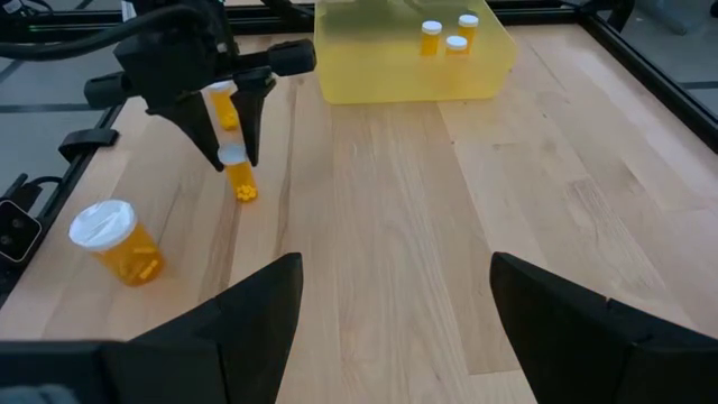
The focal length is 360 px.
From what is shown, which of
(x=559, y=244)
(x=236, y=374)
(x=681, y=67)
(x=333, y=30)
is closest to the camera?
(x=236, y=374)

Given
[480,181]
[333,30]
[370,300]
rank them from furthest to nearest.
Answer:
[333,30]
[480,181]
[370,300]

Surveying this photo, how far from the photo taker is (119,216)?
0.905 ft

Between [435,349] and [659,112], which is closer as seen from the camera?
[435,349]

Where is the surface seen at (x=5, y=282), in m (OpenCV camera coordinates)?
(-0.305, 0.068, 0.308)

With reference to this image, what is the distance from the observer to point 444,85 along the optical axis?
46.5 centimetres

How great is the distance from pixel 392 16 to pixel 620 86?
1.186 ft

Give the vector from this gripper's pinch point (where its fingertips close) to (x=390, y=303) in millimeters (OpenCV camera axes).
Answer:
(14, 65, 189)

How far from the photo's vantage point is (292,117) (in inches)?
18.21

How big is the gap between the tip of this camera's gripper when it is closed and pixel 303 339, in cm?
19.9

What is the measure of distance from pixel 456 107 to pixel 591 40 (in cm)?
32.1

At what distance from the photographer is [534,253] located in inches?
12.96

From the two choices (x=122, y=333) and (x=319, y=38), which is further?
(x=319, y=38)

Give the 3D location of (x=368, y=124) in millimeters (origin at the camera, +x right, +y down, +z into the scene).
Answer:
(9, -98, 453)

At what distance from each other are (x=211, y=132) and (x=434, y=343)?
0.263 m

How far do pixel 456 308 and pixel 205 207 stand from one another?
25.9cm

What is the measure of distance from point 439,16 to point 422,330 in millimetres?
512

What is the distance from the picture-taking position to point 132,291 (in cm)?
30.6

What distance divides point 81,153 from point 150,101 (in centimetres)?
21.7

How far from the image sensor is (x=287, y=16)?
0.602 meters

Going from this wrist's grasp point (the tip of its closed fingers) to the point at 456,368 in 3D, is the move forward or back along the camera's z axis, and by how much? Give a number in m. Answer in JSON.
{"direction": "forward", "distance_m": 0.156}

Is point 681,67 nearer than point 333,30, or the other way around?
point 333,30

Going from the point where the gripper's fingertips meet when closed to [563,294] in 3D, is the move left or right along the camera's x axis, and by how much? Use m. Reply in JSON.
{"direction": "right", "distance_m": 0.032}

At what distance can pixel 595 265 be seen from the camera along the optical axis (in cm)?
32.0

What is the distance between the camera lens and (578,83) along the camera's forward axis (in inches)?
20.18

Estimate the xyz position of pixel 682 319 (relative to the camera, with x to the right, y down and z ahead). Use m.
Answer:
(0.257, 0.094, 0.288)

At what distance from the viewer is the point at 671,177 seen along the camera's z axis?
0.391m
